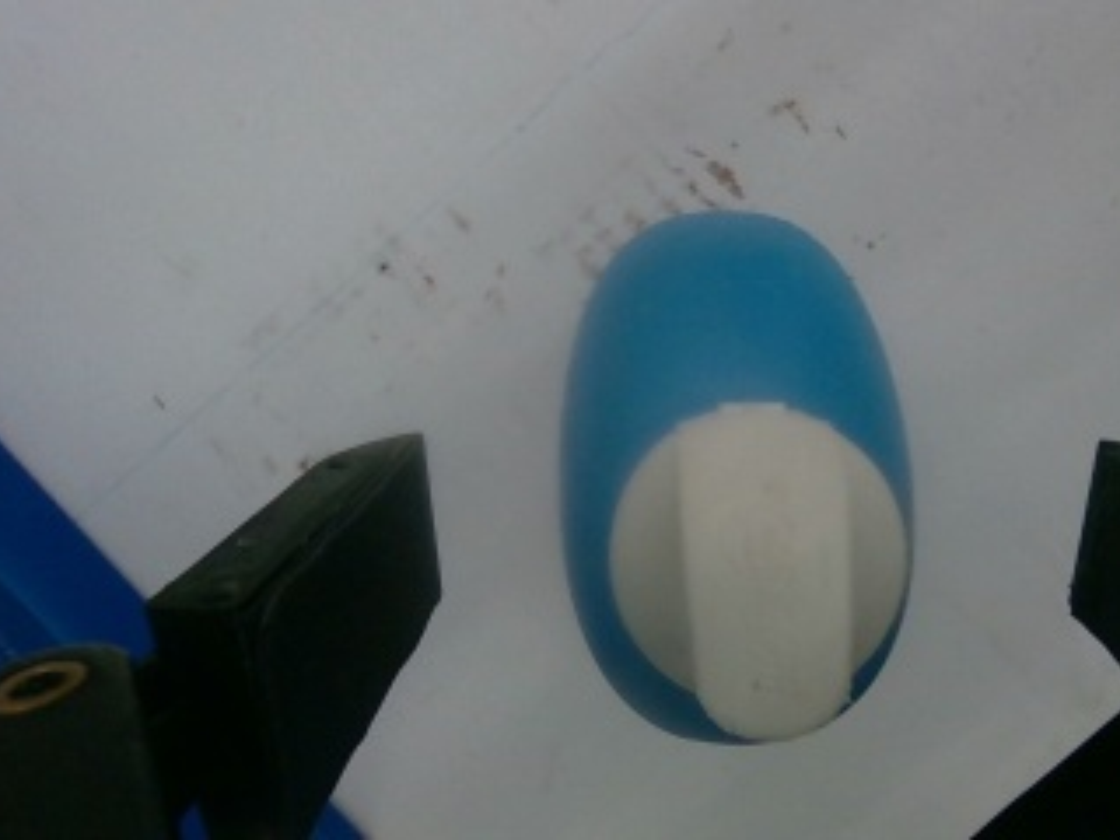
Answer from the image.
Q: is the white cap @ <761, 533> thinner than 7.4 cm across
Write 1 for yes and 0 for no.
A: 1
